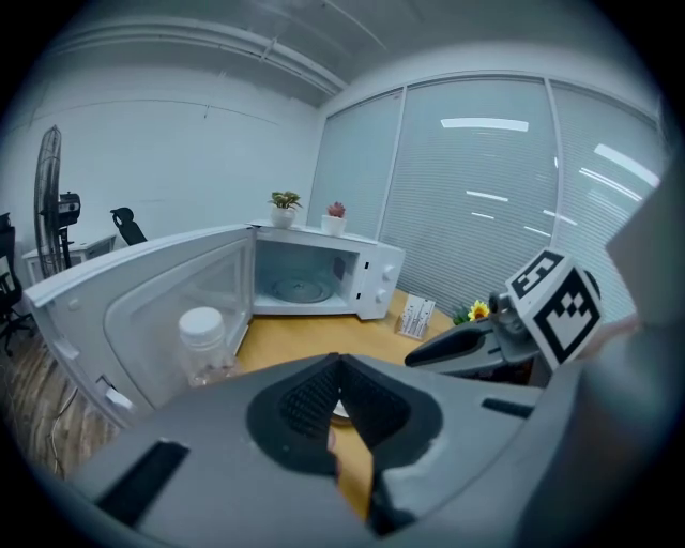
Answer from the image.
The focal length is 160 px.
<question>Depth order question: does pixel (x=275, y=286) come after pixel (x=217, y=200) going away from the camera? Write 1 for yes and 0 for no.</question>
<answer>0</answer>
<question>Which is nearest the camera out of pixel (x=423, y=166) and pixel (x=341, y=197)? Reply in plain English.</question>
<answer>Looks like pixel (x=423, y=166).</answer>
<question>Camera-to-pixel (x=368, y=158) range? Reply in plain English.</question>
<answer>1.27 metres, roughly.</answer>
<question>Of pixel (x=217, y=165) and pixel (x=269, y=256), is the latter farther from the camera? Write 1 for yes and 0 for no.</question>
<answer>0</answer>
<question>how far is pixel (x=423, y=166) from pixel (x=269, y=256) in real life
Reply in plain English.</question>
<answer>Straight line: 1.15 metres.</answer>
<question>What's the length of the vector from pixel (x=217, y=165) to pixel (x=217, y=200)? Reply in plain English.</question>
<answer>Close to 0.40 metres.</answer>
